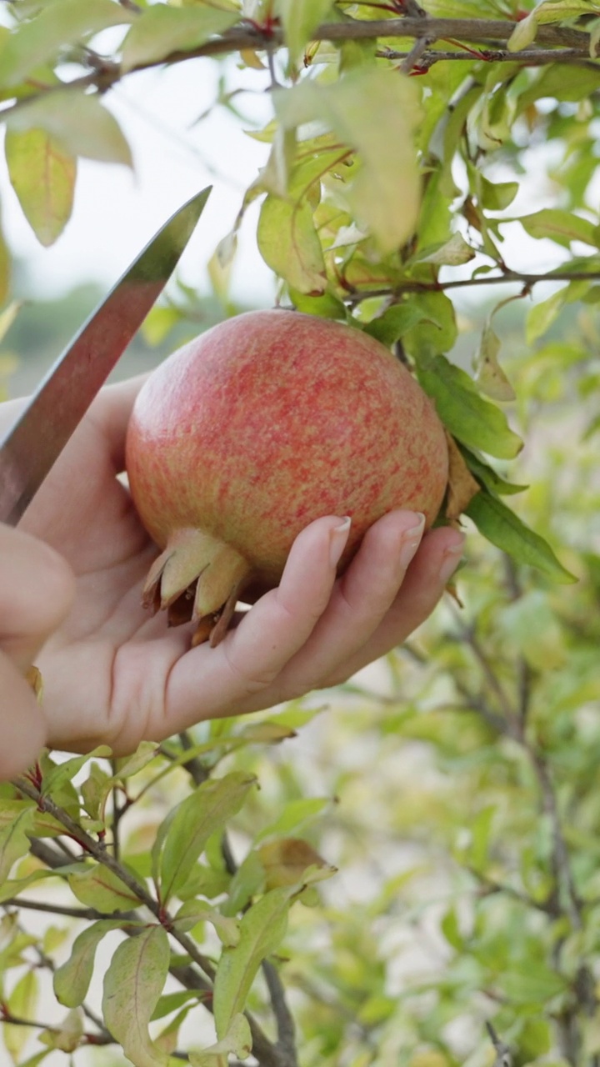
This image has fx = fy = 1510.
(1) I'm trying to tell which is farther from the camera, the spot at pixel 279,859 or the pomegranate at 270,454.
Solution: I'd go with the spot at pixel 279,859.
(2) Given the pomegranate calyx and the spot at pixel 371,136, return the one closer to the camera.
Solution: The spot at pixel 371,136 is in front.
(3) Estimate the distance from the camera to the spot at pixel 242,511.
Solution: Estimated at 41.8 centimetres.
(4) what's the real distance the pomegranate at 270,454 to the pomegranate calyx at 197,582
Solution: Roughly 5.4 centimetres in a straight line.
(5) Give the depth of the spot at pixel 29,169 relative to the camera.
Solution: Somewhere near 34.7 centimetres.
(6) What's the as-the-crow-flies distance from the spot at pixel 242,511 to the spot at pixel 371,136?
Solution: They're about 14.8 centimetres apart.
